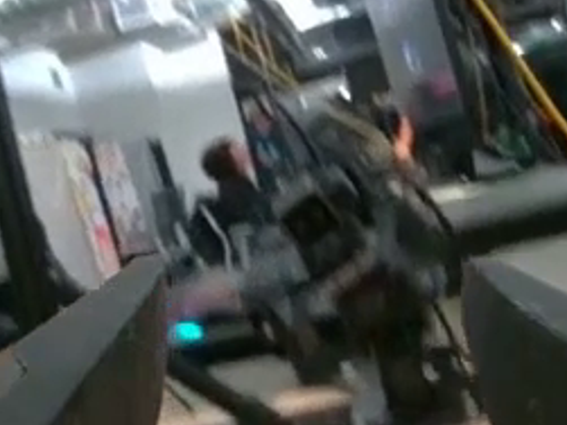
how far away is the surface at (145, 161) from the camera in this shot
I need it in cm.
Roughly 560.5cm from the viewpoint.

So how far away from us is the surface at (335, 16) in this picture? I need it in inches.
The surface at (335, 16) sits about 212.5in away.

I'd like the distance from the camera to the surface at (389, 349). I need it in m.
Estimated at 0.756m.

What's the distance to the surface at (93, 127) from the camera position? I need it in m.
5.564m.

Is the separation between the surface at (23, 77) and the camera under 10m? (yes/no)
Yes.

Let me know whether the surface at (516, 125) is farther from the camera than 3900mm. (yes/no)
No.

